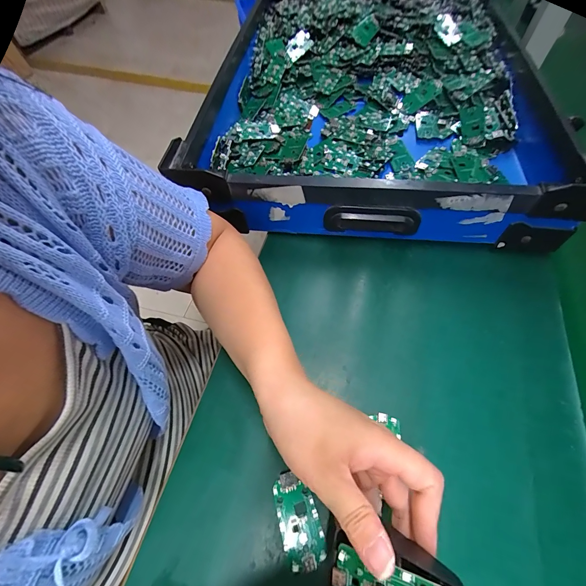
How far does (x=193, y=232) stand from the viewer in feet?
0.871

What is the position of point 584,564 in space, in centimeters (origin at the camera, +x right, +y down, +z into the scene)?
(22.0, 20.5, 21.5)

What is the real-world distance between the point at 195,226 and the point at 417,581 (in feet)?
0.907

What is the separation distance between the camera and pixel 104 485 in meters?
0.225

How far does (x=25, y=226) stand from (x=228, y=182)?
193 millimetres

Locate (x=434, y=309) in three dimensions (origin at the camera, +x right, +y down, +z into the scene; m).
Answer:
(0.158, 0.018, 0.327)

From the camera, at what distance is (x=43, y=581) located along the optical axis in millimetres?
177

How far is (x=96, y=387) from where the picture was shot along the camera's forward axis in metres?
0.215

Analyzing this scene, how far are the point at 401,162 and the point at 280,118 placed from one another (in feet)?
0.683

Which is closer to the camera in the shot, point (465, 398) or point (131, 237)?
point (131, 237)

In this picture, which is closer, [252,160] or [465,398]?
[465,398]

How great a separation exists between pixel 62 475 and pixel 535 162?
622mm

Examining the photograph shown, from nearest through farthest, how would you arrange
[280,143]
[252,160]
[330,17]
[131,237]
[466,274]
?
1. [131,237]
2. [466,274]
3. [252,160]
4. [280,143]
5. [330,17]

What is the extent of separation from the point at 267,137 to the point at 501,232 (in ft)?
1.151

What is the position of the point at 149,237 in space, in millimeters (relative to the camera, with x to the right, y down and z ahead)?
(-104, -41, 230)

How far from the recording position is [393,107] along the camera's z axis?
1.604 feet

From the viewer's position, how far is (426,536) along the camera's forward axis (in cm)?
16.7

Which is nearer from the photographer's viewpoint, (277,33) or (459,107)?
(459,107)

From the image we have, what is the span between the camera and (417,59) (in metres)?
0.547

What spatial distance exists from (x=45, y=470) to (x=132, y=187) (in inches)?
7.17

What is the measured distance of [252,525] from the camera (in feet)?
0.786

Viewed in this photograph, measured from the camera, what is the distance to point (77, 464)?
20.4 cm

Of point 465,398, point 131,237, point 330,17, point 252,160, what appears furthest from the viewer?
point 330,17
